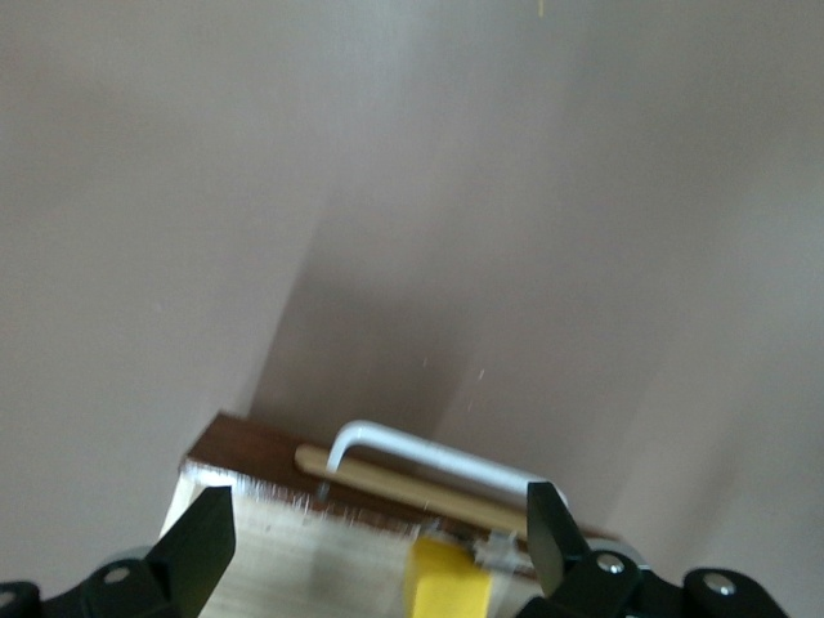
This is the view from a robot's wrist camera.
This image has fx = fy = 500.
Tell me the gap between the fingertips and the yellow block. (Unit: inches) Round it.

8 inches.

